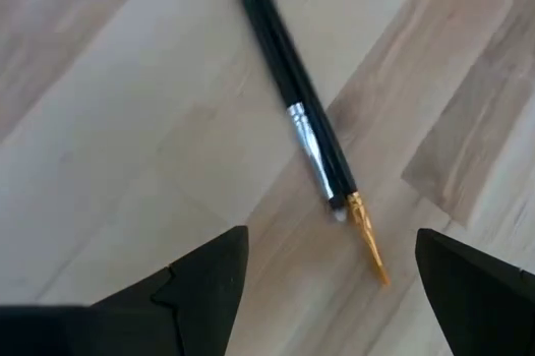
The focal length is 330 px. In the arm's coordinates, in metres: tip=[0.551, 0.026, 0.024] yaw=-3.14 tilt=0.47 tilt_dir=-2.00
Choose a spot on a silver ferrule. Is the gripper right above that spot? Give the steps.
Silver ferrule: pixel (307, 138)
Where the gripper would land: (312, 233)
Offset right in the image ~ -0.003 m
Offset up in the image ~ 0.040 m
Image right, in the arm's axes = (cos(yaw), sin(yaw)) = (cos(-3.14), sin(-3.14)) = (-1.000, -0.002)
Image up, in the arm's axes = (-sin(yaw), cos(yaw)) = (0.002, -1.000)
Move = offset right * image right + offset up * image up = -0.003 * (-1.000, -0.002) + 0.040 * (0.002, -1.000) = (0.003, -0.040) m
Goal = tip + move = (0.551, 0.026) + (0.003, -0.040) = (0.554, -0.014) m
Distance to move = sqrt(0.003**2 + (-0.040)**2) = 0.040 m
Lined up (within 0.02 m)? 0.040 >= 0.02, so no
